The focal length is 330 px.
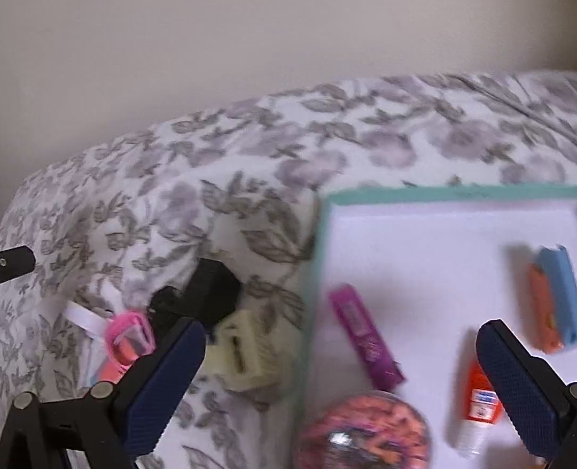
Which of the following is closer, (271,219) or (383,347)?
(383,347)

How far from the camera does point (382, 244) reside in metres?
0.245

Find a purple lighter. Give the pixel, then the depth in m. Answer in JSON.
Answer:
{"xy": [366, 338], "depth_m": 0.201}

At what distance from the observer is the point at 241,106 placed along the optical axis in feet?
1.408

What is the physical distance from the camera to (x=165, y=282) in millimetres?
303

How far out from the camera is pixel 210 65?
416 mm

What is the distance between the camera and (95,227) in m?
0.402

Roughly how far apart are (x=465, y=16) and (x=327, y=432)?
1.437 ft

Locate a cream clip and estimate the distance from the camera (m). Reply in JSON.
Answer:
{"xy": [246, 354], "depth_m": 0.207}

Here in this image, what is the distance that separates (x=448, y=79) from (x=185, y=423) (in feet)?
1.464

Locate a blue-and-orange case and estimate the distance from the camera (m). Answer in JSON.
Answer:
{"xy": [556, 298], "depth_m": 0.143}

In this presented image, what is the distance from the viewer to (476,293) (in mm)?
198

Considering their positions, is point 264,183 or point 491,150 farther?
point 264,183

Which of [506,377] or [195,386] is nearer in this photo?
[506,377]

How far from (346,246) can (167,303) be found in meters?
0.156

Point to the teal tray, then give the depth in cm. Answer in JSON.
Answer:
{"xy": [460, 192], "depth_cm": 22.0}

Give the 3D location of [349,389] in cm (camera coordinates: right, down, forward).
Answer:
(3.7, 10.1, 19.6)

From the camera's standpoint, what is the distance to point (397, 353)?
0.649ft

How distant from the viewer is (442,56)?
34.1cm

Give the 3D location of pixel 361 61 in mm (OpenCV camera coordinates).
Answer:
(88, -223, 373)

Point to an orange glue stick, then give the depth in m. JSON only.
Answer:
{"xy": [480, 402], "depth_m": 0.145}

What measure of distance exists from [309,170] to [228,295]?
143 mm
